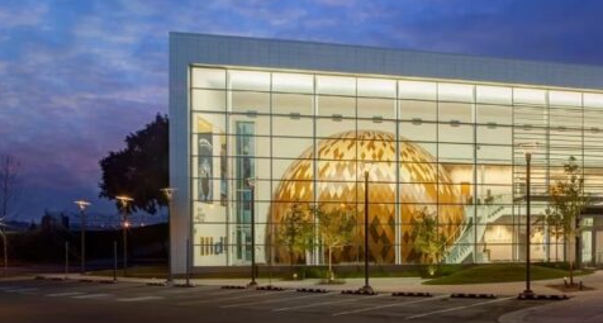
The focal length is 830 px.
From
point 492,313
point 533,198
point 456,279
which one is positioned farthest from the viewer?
point 533,198

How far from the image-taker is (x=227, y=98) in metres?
51.6

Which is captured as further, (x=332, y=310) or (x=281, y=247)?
(x=281, y=247)

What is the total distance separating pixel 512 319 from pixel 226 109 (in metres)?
33.2

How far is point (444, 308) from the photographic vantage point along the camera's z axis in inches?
986

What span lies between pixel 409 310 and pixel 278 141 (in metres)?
28.7

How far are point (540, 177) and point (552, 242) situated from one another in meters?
4.73

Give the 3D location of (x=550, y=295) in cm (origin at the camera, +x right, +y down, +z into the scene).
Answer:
(845, 458, 2766)

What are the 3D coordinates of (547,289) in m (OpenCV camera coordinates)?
(9.36, 4.89, 30.95)

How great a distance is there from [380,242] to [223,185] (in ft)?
34.9

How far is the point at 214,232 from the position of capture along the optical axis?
50846mm

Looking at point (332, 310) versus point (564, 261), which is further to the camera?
point (564, 261)

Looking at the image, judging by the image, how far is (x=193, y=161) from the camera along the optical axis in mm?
50797

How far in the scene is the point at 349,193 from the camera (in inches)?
2092

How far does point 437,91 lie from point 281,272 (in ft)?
51.7

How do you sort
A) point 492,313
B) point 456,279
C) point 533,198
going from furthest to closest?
point 533,198 > point 456,279 > point 492,313

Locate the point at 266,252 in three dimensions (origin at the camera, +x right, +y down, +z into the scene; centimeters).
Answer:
(-212, 565, 5209)

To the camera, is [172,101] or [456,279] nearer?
[456,279]

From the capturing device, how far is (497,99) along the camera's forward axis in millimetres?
56035

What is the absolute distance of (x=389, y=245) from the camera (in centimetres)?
5324

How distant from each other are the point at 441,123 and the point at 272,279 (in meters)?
15.8

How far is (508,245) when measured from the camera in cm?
5629

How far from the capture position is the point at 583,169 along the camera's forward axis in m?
56.7
